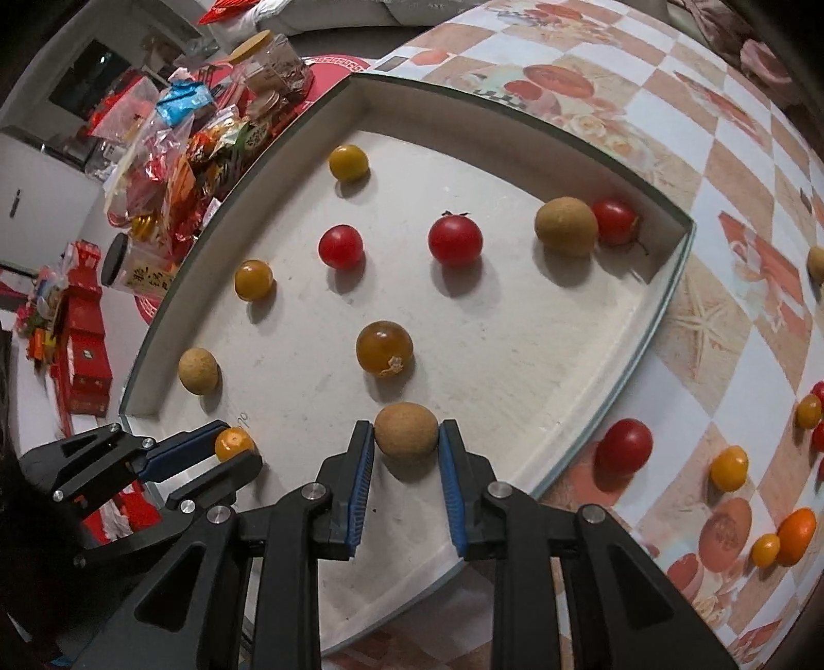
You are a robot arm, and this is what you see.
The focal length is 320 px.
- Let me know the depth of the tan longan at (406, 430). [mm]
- 113 millimeters from the camera.
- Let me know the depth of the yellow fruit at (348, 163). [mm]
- 148 millimeters from the camera.
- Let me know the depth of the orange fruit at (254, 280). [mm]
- 150 millimeters from the camera.
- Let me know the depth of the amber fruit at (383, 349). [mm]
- 120 millimeters from the camera.
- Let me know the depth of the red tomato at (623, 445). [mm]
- 94 millimeters from the camera.
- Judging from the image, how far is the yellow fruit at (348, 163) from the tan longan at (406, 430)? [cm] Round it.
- That's roughly 14 centimeters.
